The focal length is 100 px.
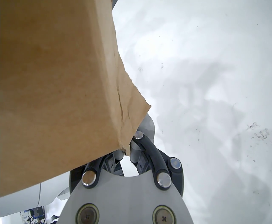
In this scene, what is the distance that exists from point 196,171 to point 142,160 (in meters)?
0.137

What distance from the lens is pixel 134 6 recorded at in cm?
29.9

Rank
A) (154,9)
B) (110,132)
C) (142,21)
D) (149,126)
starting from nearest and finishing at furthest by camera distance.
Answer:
1. (110,132)
2. (149,126)
3. (154,9)
4. (142,21)

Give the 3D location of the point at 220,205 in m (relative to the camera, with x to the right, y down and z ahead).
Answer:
(0.133, 0.136, 0.126)

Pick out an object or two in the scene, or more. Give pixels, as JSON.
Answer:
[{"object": "carton", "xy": [57, 84]}]

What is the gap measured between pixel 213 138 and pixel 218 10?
0.208m

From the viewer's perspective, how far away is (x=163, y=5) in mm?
222

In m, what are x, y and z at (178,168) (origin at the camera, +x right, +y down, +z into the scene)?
(0.035, 0.042, 0.070)

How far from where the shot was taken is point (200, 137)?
0.156 metres

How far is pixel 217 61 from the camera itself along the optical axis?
0.474ft

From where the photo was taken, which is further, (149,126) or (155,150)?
(149,126)

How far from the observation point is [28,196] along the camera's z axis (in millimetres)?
228

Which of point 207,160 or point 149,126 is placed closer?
point 149,126

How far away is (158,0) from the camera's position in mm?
232

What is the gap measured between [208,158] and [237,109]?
82 mm

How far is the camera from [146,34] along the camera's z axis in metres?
0.256

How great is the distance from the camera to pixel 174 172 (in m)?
0.068

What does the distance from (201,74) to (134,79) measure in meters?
0.161
